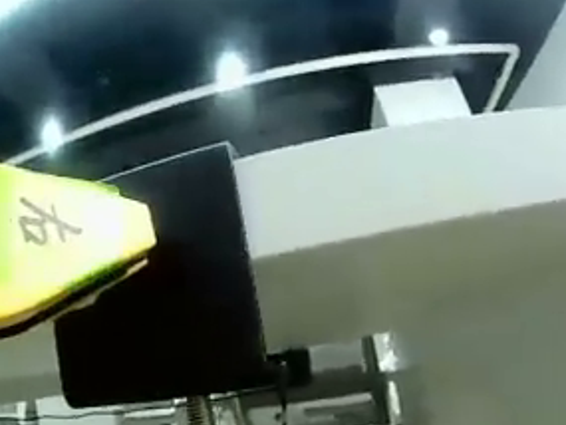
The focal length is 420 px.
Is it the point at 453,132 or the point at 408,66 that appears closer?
the point at 453,132

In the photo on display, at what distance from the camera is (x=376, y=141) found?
91mm

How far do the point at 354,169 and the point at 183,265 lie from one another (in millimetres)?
41

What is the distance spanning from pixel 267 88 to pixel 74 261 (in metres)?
3.647

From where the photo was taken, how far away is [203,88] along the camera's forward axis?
329.7 cm

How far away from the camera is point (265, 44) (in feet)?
10.424

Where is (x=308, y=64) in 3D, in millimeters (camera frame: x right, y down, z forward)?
(231, -1194, 3232)

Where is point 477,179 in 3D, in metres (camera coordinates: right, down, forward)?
(0.043, -0.009, 0.086)

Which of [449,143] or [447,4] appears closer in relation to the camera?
[449,143]

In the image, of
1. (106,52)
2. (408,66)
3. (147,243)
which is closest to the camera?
(147,243)

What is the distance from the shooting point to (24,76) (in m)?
2.696

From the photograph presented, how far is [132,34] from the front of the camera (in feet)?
9.023

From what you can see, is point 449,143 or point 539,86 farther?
point 539,86

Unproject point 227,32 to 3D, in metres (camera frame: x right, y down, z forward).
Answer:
(-0.372, -1.390, 2.989)

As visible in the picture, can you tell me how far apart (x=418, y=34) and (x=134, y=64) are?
232.8cm

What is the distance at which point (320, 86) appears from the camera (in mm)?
3633

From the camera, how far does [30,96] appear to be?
114.24 inches

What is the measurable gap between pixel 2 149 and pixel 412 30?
377.6 centimetres

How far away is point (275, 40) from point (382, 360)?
8.754 feet

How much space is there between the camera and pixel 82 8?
7.818 ft

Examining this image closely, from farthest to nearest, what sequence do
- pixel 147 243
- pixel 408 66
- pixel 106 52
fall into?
pixel 408 66, pixel 106 52, pixel 147 243

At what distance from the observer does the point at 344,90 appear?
3743 mm

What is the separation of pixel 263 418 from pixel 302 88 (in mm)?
3096
